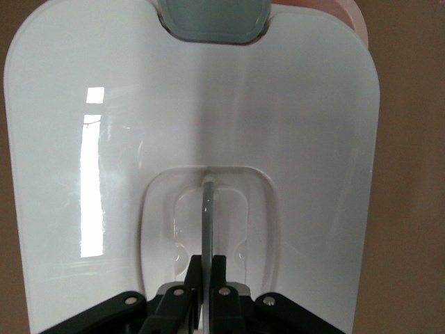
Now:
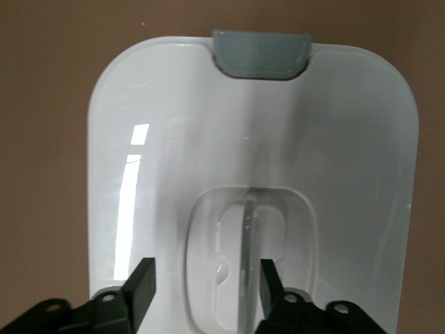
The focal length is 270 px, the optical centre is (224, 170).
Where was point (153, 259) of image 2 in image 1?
on the gripper
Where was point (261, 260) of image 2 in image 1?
on the gripper
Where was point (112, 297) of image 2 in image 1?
on the gripper
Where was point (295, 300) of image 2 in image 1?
on the gripper
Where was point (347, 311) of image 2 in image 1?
on the gripper
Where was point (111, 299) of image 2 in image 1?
on the gripper
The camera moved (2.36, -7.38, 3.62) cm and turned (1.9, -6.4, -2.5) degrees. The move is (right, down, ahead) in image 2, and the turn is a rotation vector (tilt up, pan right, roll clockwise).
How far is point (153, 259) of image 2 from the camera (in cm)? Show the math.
In image 1: it moves with the camera, so can't triangulate
Depth ~ 15.7 cm
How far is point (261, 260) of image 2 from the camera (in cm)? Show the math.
In image 1: it moves with the camera, so can't triangulate
Depth ~ 15.5 cm
